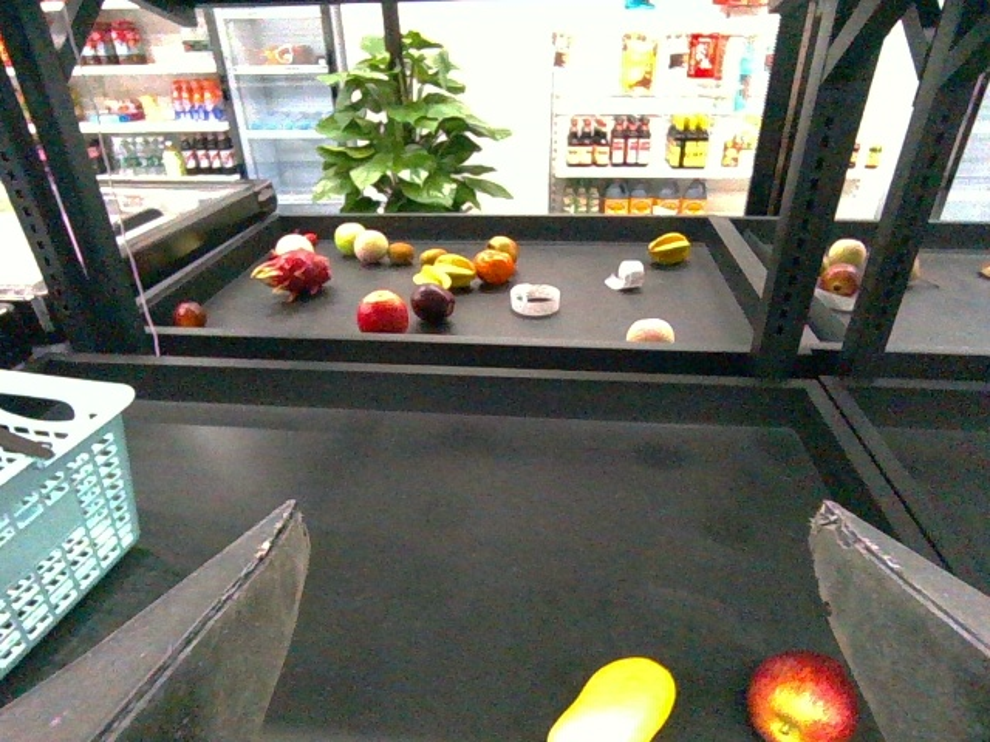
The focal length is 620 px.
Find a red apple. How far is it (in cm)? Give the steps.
Pixel: (382, 313)
Endpoints: (358, 310), (407, 312)
Apparent size = √((407 - 358)² + (312 - 310)²) = 49 px
Actual size ≈ 8.8 cm
Depth = focal length × actual size / apparent size = 620 × 8.8 / 49 = 111.3 cm
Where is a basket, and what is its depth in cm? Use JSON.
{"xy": [67, 503], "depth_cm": 55.5}
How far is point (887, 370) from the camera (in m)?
0.921
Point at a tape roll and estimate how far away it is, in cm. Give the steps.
Pixel: (534, 300)
Endpoints: (511, 299), (559, 299)
Apparent size = 559 - 511 = 48 px
Actual size ≈ 9.5 cm
Depth = focal length × actual size / apparent size = 620 × 9.5 / 48 = 122.7 cm
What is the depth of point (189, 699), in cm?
6.6
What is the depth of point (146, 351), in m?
1.003
